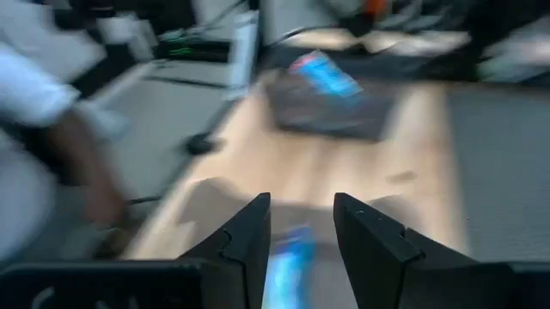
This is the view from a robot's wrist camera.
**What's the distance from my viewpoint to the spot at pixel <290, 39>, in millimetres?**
Around 703 mm

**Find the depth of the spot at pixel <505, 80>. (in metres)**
Around 0.459 m

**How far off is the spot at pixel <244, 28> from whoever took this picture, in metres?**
Around 0.509 m

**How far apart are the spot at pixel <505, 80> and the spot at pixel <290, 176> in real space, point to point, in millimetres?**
Around 400 mm

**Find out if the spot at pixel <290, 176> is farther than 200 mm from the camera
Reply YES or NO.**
YES

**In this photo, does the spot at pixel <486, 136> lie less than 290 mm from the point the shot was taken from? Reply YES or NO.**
NO

